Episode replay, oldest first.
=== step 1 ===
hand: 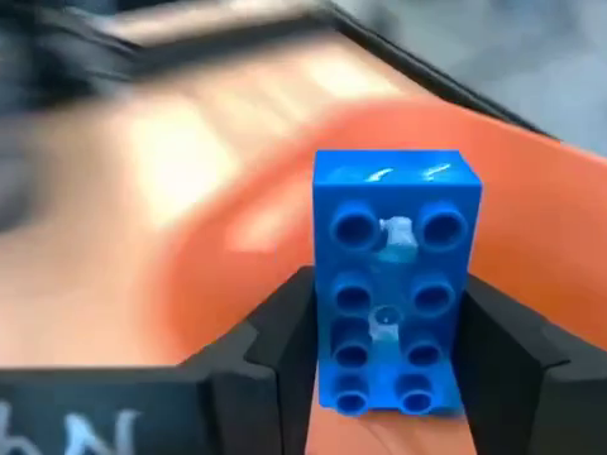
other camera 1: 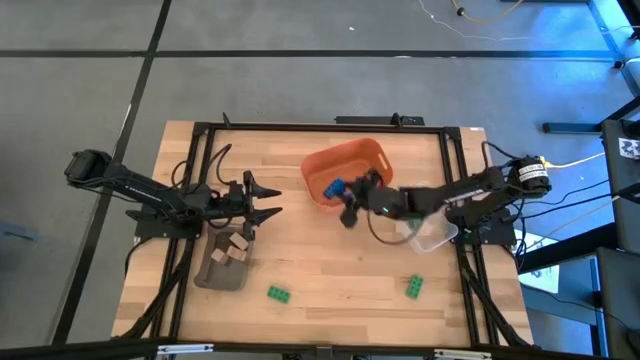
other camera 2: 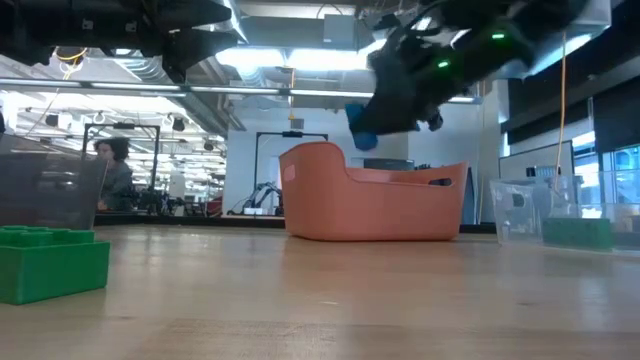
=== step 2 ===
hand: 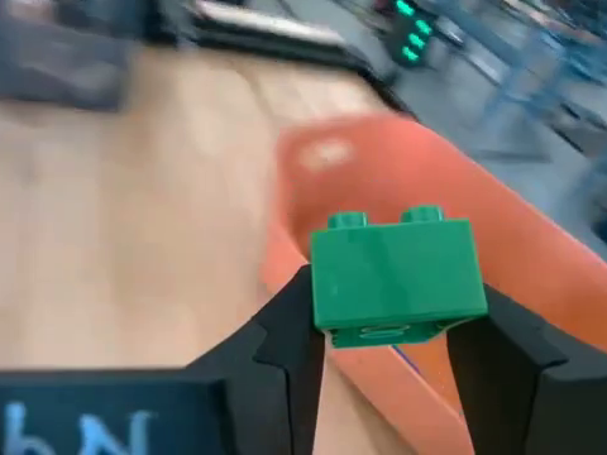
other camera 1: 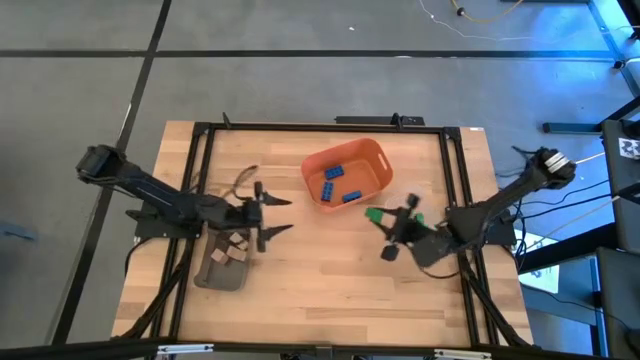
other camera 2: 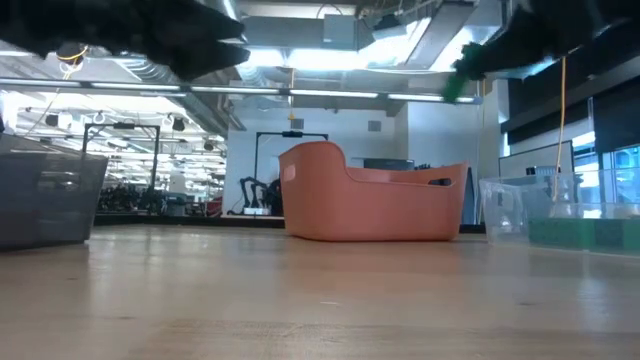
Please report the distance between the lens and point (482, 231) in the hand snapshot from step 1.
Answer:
24.1 centimeters.
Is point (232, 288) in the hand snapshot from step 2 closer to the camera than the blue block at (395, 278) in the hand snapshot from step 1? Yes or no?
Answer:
No.
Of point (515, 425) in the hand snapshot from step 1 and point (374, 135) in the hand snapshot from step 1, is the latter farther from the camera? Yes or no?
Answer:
Yes.
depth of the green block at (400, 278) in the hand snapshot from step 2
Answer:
7.5 centimeters.
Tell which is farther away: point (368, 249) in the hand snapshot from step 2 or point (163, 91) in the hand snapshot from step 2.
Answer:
Point (163, 91) in the hand snapshot from step 2.
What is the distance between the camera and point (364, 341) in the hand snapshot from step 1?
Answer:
8.8 centimeters.
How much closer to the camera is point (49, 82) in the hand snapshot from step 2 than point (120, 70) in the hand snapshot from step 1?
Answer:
10.5 centimeters.
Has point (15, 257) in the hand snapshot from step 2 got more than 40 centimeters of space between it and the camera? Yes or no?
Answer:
No.
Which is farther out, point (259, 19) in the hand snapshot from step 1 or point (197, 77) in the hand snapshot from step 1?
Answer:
Point (259, 19) in the hand snapshot from step 1.
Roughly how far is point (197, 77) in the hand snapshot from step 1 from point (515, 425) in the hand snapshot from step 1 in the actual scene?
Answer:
51.5 centimeters.
